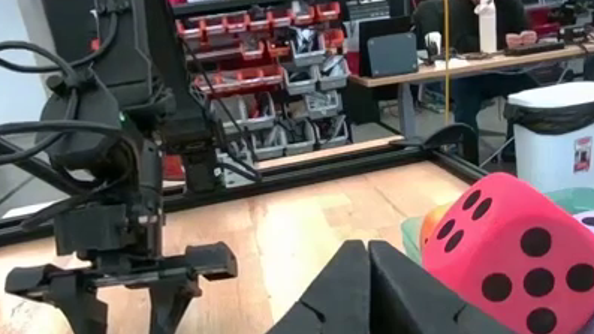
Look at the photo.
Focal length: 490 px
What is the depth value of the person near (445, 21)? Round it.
2.53 m
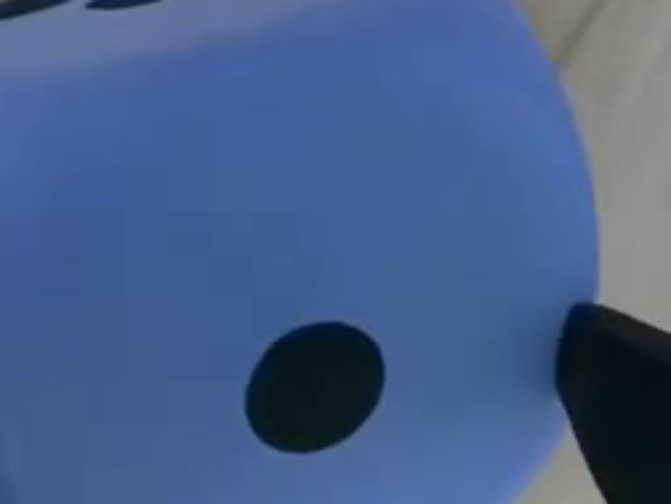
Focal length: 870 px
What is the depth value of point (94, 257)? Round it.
0.08 m
